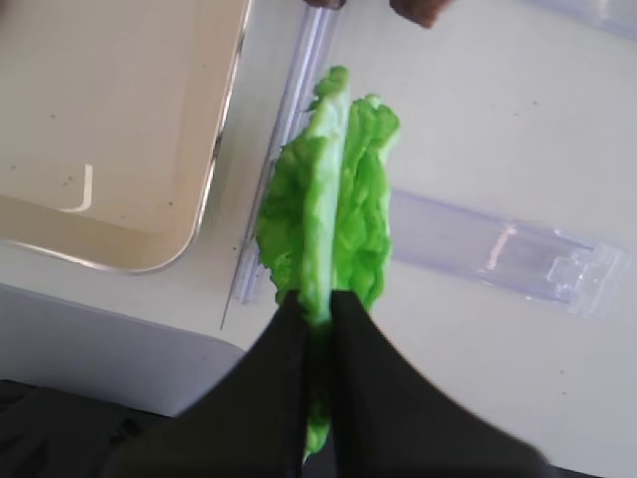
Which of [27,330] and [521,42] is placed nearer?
[521,42]

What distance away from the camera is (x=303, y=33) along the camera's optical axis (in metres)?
0.207

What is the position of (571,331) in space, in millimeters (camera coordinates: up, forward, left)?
(-56, 256, -131)

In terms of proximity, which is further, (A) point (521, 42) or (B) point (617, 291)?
(B) point (617, 291)

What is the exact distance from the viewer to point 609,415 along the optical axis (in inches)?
10.80

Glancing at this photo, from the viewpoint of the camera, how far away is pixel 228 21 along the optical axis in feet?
0.667

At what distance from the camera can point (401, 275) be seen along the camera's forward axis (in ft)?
0.798

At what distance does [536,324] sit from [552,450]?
8.5 centimetres

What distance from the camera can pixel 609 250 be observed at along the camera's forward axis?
9.52 inches

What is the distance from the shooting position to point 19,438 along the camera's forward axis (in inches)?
15.69

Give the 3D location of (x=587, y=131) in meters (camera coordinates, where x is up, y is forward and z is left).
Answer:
(0.042, 0.223, -0.121)

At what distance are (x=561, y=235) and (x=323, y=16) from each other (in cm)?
15.2

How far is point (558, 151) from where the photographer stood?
22.5 centimetres

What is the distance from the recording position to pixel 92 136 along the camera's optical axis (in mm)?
217

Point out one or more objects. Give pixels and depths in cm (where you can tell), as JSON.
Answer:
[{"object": "cream tray", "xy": [169, 159], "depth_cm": 22.1}, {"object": "ruffled green lettuce", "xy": [338, 189]}]

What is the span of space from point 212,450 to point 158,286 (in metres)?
0.198

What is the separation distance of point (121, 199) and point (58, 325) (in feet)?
1.052

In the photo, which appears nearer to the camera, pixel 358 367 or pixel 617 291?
pixel 358 367
